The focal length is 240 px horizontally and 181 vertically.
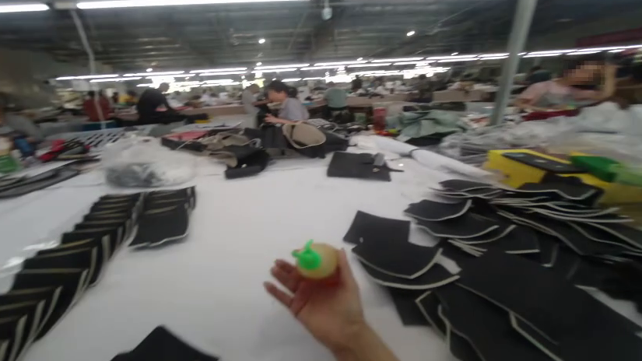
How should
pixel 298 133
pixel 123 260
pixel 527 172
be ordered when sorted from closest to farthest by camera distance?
pixel 123 260, pixel 527 172, pixel 298 133

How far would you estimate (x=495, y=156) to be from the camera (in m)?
0.896

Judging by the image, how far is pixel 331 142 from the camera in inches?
52.39

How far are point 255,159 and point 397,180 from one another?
0.564 m

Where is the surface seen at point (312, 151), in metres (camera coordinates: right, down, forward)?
(-0.040, -0.186, 1.130)

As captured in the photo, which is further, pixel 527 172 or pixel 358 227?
pixel 527 172

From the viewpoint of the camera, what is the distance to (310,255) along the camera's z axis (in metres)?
0.314

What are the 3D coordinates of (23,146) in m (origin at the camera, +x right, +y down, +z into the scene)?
(-1.779, -0.255, 1.188)

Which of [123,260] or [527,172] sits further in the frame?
[527,172]

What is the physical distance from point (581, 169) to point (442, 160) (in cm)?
38.5

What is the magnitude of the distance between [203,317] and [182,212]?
0.337 meters

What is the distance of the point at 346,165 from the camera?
94.9 centimetres

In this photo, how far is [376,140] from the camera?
1.303 metres

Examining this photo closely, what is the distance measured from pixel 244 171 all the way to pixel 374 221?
1.784 ft

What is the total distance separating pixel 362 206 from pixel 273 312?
1.358ft

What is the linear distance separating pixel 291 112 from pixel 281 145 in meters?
1.079

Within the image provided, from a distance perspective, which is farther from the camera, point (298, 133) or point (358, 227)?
point (298, 133)

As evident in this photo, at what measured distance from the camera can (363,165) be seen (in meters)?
0.949

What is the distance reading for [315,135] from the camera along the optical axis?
109.4cm

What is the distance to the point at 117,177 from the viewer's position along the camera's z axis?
84.2 centimetres

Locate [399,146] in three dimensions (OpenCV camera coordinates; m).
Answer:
(0.369, -0.224, 1.209)

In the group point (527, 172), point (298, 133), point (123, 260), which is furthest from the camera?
point (298, 133)

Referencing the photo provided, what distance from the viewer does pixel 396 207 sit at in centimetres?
73.3
